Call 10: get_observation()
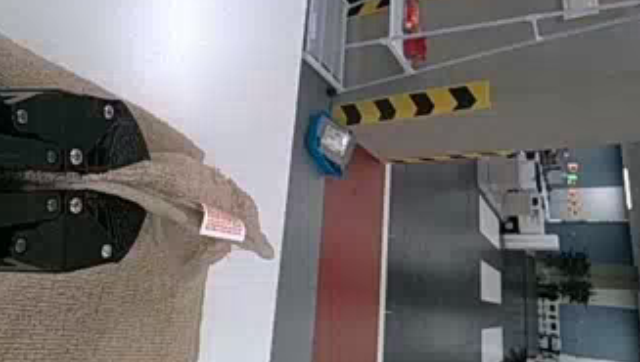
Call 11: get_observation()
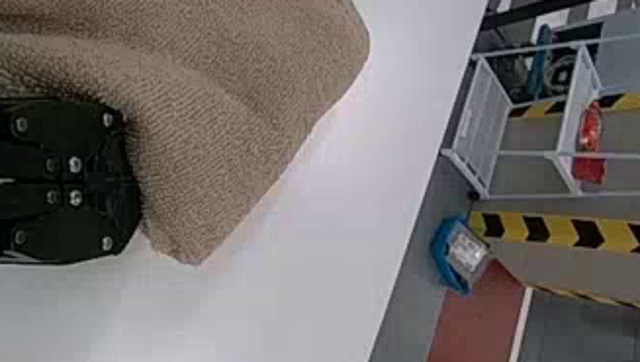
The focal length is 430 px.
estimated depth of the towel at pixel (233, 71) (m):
0.23
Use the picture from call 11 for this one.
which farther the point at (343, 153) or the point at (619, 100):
point at (619, 100)
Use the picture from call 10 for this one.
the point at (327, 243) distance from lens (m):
2.30
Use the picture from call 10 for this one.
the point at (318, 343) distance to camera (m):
2.16
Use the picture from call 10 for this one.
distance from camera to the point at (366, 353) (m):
2.64
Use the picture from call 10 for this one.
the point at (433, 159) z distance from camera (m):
2.77
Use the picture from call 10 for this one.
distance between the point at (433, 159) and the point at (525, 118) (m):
0.73
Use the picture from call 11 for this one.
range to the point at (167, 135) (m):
0.20
